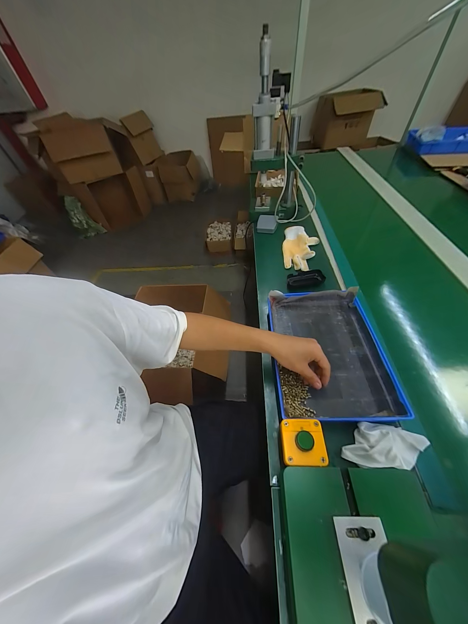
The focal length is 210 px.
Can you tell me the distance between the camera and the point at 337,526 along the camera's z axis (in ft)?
0.902

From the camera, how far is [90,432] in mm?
211

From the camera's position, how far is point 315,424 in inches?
14.24

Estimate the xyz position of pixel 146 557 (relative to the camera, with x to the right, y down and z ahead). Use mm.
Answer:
(-116, 326, 279)

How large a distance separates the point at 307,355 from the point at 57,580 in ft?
1.283

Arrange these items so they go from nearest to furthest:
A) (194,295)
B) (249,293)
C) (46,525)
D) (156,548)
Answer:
(46,525)
(156,548)
(194,295)
(249,293)

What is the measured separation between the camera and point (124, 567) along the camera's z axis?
0.796ft

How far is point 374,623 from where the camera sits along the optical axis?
0.228 metres

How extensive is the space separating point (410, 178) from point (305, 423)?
65.26 inches

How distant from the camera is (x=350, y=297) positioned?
0.574 metres

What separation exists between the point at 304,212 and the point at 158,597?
1.133 m

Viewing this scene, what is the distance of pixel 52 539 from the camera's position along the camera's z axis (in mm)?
175

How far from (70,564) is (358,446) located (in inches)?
16.23

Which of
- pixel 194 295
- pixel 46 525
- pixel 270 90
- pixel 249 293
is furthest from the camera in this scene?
pixel 249 293

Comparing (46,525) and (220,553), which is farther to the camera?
(220,553)

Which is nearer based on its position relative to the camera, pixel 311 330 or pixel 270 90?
pixel 311 330

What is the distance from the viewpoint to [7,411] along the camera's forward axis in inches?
6.27

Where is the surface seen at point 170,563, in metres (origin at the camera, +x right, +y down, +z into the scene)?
(-0.099, 0.388, 0.325)

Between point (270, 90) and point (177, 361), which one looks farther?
point (177, 361)

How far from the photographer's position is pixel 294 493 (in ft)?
1.012

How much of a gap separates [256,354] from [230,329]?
872mm

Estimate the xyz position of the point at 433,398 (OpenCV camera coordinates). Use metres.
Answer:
(0.417, 0.180, 0.440)

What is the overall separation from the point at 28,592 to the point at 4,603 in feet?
0.053
